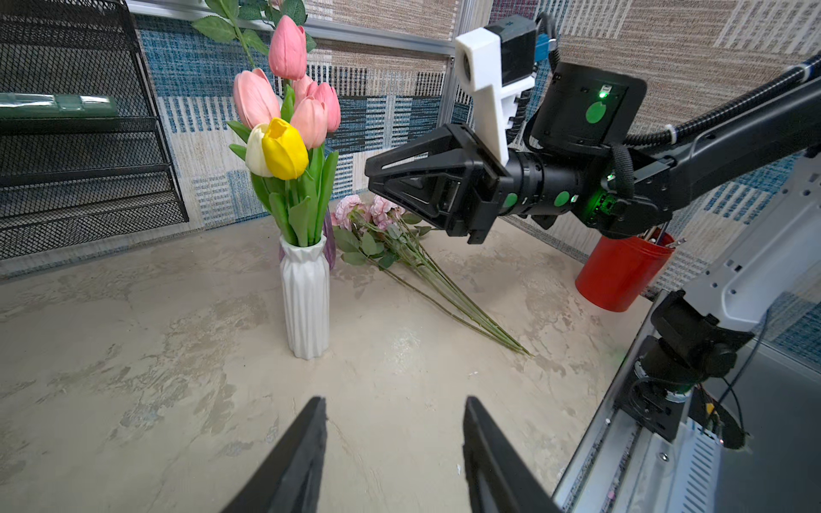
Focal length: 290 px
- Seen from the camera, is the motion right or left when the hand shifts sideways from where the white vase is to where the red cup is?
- right
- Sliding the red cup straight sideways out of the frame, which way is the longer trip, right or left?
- left
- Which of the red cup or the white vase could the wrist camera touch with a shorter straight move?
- the white vase
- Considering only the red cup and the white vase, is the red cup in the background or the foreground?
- the background
